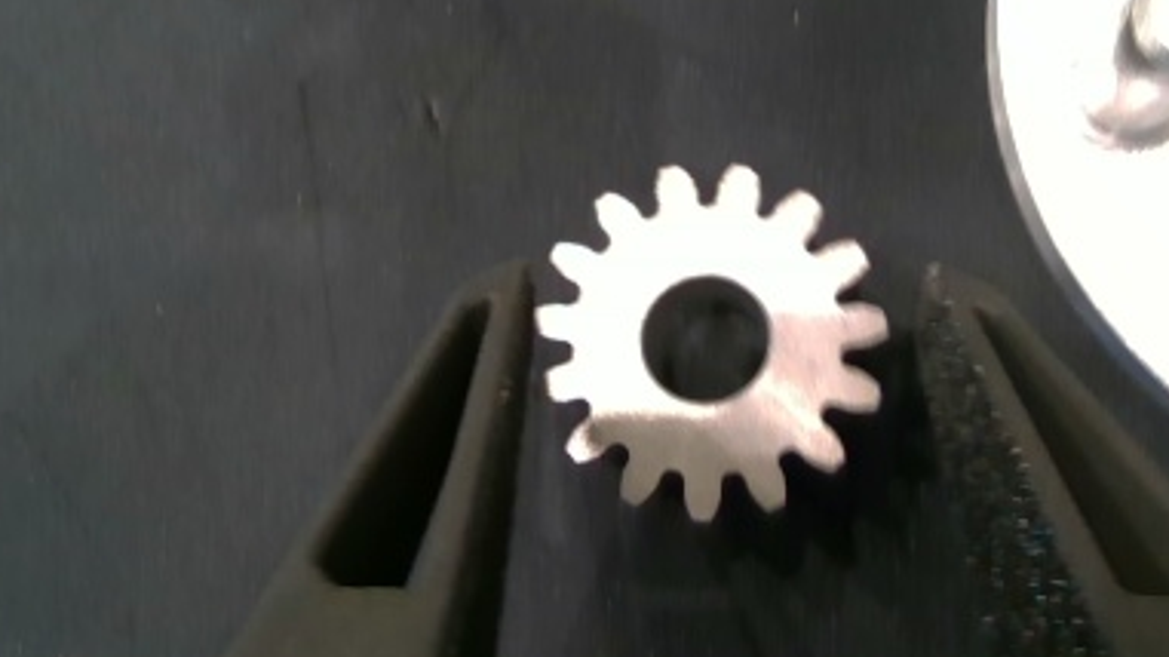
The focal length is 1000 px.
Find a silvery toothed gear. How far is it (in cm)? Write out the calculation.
Pixel: (725, 250)
Endpoints: (557, 366), (877, 310)
Size in the image = sqrt((877 - 557)^2 + (366 - 310)^2) = 325 px
True size ≈ 3.9 cm
Distance from the camera = focal length * true size / size in the image = 1000 * 3.9 / 325 = 12.0 cm
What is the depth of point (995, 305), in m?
0.113
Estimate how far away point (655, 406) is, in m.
0.120
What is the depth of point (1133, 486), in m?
0.087
